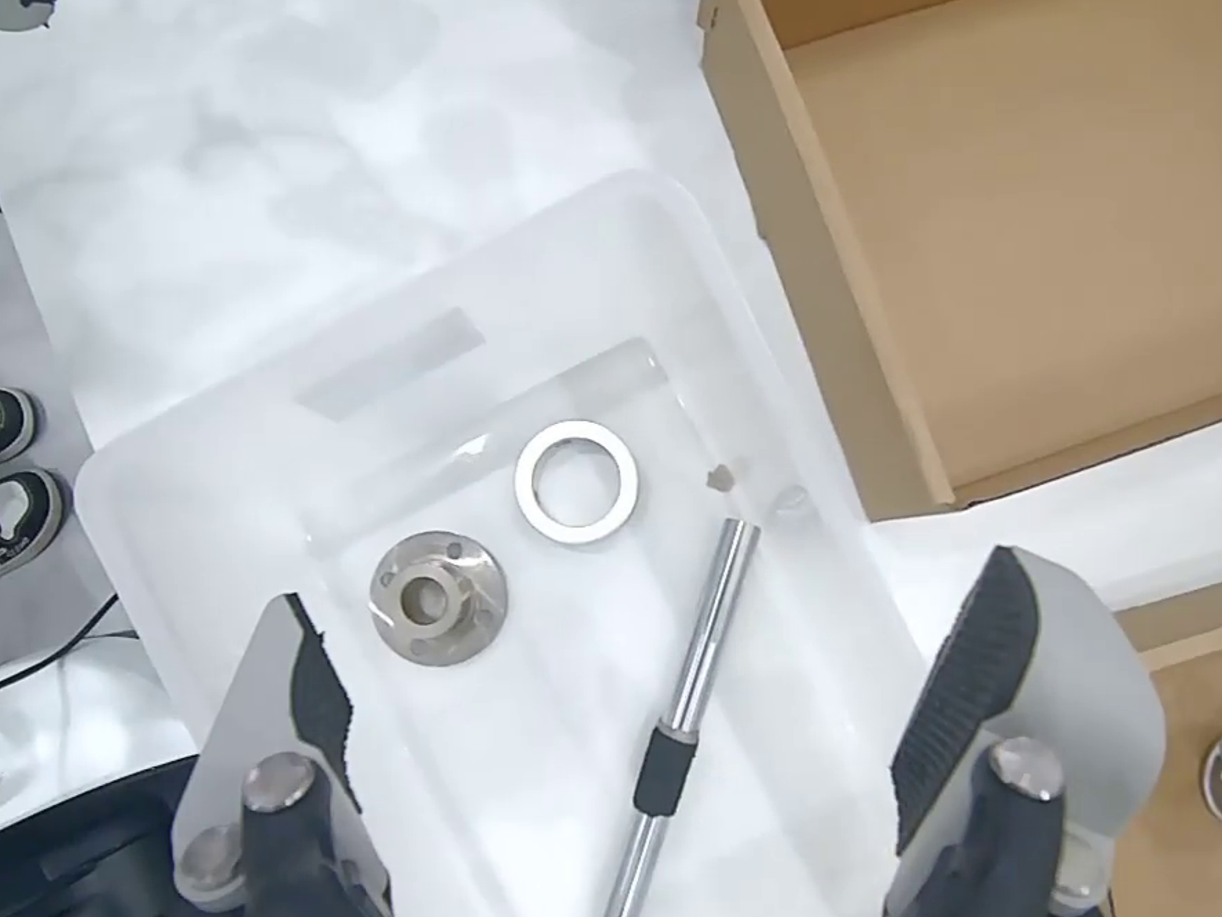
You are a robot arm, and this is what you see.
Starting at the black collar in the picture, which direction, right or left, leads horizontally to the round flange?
left

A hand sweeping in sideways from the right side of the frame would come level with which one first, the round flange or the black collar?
the black collar

